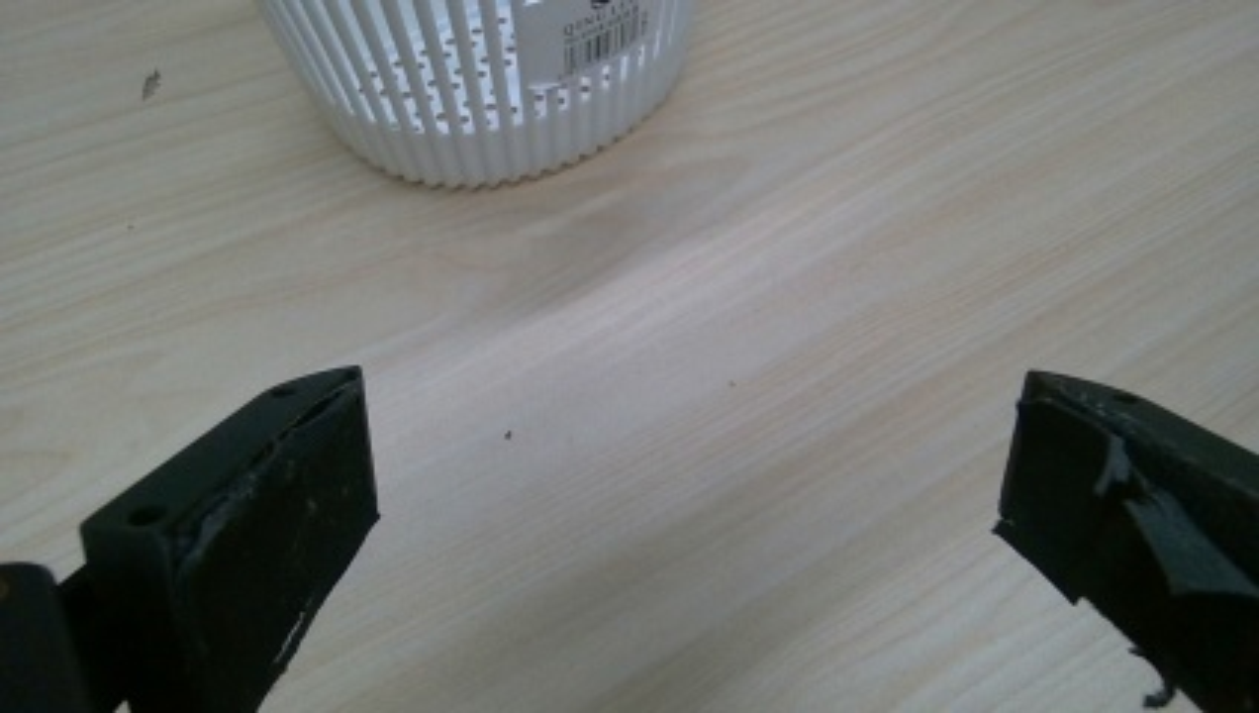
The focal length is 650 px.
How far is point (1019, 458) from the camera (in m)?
0.086
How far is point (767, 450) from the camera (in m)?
0.197
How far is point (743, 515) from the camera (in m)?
0.187
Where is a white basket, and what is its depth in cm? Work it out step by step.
Position in the image: (491, 126)
Endpoints: (310, 93), (666, 93)
Span in the image = 666 - 310 = 356 px
Actual span ≈ 12.3 cm
Distance from the camera = focal length · actual span / span in the image = 650 · 12.3 / 356 = 22.5 cm
